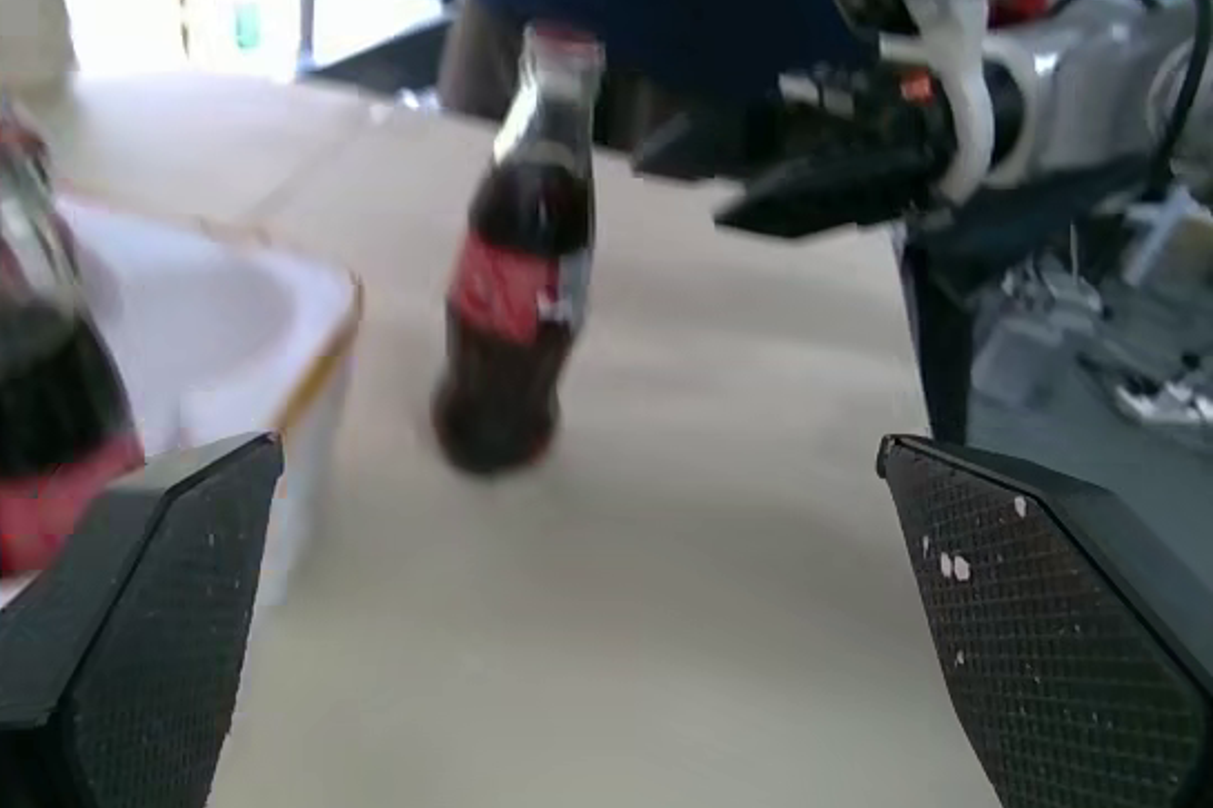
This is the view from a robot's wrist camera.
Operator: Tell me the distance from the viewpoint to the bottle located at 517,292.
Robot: 32.3 cm
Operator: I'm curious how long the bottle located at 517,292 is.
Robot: 17.4 cm
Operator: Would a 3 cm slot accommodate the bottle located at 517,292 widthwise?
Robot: no
